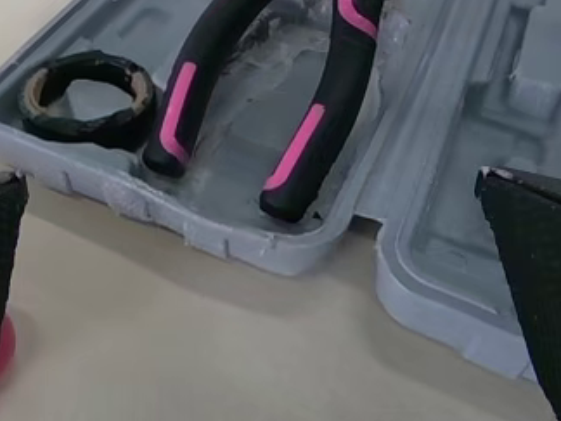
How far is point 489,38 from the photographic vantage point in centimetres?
24.1

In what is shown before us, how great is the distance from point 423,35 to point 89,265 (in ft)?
0.452

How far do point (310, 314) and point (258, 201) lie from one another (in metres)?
0.036

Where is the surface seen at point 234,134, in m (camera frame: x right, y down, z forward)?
(-0.015, -0.025, 0.220)

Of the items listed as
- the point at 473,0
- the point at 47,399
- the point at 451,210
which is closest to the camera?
the point at 47,399

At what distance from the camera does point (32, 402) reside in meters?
0.168

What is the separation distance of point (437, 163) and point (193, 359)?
0.086 m

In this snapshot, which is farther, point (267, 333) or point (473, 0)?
point (473, 0)

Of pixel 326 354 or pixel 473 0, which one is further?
pixel 473 0

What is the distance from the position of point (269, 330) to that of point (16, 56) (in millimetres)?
121

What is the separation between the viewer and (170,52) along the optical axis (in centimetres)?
24.3

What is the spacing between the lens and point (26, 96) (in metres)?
0.207

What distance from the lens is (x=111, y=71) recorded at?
22.2 cm

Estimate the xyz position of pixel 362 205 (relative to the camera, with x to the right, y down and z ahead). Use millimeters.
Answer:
(22, -2, 187)

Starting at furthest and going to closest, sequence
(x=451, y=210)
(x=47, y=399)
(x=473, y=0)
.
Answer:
1. (x=473, y=0)
2. (x=451, y=210)
3. (x=47, y=399)

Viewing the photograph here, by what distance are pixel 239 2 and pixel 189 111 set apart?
0.040 m

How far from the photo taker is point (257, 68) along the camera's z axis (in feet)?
0.784

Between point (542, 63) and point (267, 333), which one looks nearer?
point (267, 333)

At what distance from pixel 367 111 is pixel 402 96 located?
0.013m

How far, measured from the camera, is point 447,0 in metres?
0.250

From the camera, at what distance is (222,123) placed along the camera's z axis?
0.729ft

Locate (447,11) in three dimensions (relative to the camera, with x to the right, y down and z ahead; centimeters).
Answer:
(6.0, -7.2, 24.6)

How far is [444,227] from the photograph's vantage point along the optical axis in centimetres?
20.1
